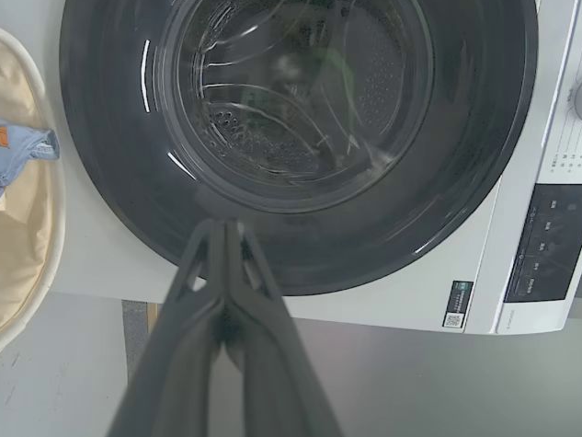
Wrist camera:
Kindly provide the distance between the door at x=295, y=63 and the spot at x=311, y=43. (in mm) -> 28
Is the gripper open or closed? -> The gripper looks closed, with its tips together.
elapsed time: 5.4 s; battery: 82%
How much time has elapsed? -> 5.4 s
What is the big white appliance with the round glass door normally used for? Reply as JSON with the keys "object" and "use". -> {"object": "washing machine", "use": "washing clothes"}
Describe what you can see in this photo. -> A white front-loading machine with a large, dark-rimmed round door appears turned on its side in the picture, with its control panel at the right. At the left edge is a cream-lined basket with a piece of blue fabric in it. A dark gripper reaches in from the bottom.
